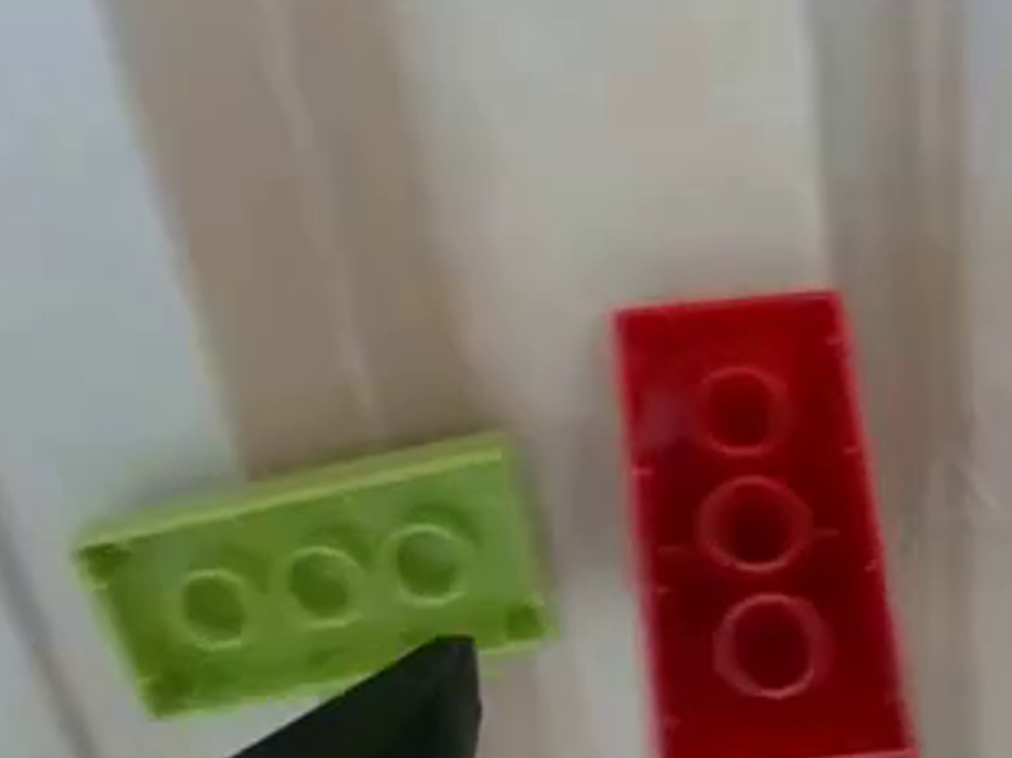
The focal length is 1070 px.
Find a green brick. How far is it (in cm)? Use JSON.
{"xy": [278, 583], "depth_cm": 15.6}
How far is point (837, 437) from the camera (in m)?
0.15
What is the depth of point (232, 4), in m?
0.14
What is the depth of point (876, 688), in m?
0.13
